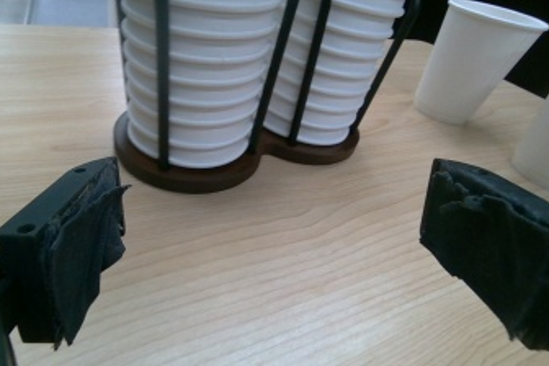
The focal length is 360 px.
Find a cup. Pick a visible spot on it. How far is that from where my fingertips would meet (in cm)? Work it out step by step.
Where the fingertips would meet: at (268, 176), depth ≈ 11.2 cm
Cup: at (487, 35), depth ≈ 32.2 cm
Ahead = object depth - fingertip depth = 32.2 - 11.2 = 21.0 cm
Right of the fingertips ≈ 22.0 cm
Down from the fingertips ≈ -12.5 cm
Total distance = sqrt(ahead^2 + right^2 + down^2) = sqrt(21.0^2 + 22.0^2 + (-12.5)^2) = 32.9 cm
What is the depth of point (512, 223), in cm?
7.1
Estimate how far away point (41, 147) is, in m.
0.238
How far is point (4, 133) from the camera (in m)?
0.244
